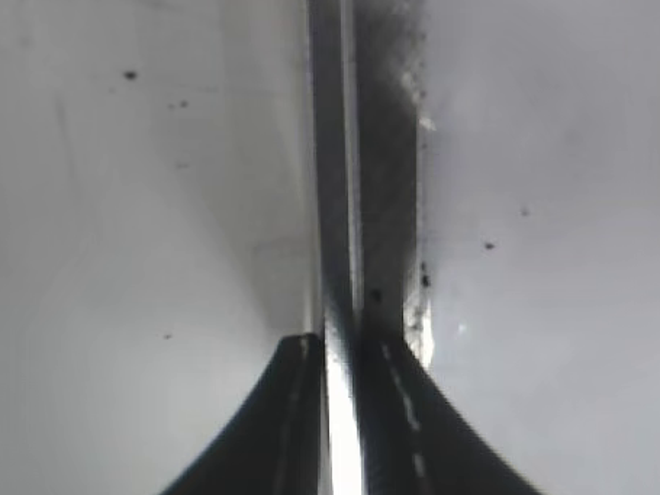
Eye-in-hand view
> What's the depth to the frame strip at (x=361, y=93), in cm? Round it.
From the lens, the frame strip at (x=361, y=93) is about 11cm away.
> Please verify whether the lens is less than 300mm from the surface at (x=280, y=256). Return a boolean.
true
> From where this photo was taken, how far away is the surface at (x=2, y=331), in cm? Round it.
The z-distance from the camera to the surface at (x=2, y=331) is 13cm.
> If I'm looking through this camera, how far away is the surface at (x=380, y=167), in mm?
From the viewpoint of this photo, the surface at (x=380, y=167) is 113mm away.
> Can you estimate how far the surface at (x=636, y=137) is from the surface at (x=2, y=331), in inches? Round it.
The Euclidean distance from the surface at (x=2, y=331) to the surface at (x=636, y=137) measures 4in.
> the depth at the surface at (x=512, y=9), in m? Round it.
From the viewpoint of this photo, the surface at (x=512, y=9) is 0.10m away.
